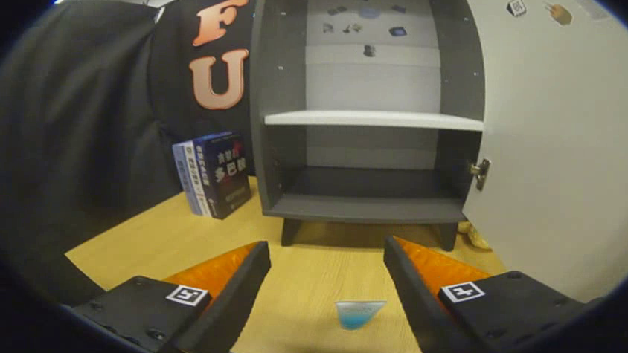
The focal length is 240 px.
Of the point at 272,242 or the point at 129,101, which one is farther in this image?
the point at 129,101

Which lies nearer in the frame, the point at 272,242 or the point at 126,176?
the point at 272,242

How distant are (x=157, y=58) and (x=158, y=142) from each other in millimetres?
542

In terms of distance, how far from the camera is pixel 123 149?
101.6 cm

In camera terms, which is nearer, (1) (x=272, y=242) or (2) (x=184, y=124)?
(1) (x=272, y=242)

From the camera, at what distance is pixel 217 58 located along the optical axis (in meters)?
0.914

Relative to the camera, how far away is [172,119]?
3.535ft

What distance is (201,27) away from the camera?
0.879 meters

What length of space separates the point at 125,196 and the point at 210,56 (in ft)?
3.159

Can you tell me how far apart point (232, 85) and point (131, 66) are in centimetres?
71.0

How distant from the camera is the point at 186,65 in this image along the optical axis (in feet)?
3.172

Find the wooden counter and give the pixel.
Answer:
(321,272)

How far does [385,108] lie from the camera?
71.8 centimetres

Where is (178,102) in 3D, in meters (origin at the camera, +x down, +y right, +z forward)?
(-0.413, -0.694, 1.044)

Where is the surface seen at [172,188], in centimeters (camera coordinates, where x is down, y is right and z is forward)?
(8.6, -78.2, 119.2)

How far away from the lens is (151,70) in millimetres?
1002

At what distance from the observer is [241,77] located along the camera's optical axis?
0.916m

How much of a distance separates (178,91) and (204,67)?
20.6cm

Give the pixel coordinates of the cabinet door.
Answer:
(559,130)
